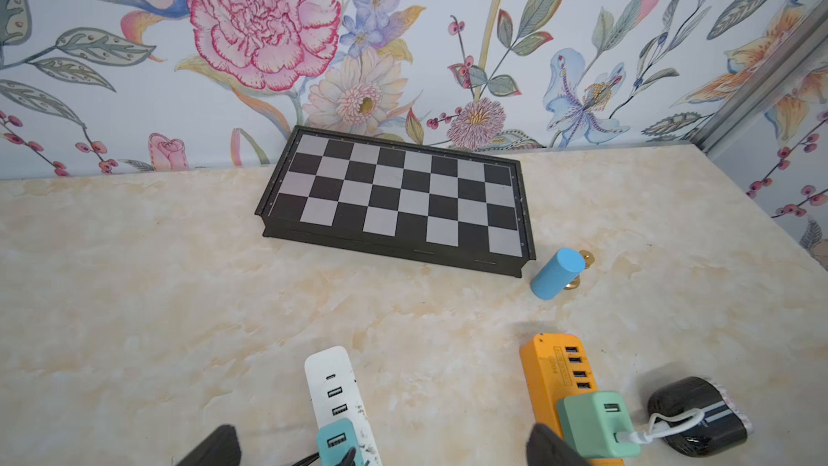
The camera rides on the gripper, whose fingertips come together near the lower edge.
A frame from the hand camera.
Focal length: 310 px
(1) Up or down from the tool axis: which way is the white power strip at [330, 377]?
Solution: down
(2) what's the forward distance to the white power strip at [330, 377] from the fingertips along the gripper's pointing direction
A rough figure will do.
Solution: 0.14 metres
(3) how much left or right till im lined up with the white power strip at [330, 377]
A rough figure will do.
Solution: 0.05 metres to the left
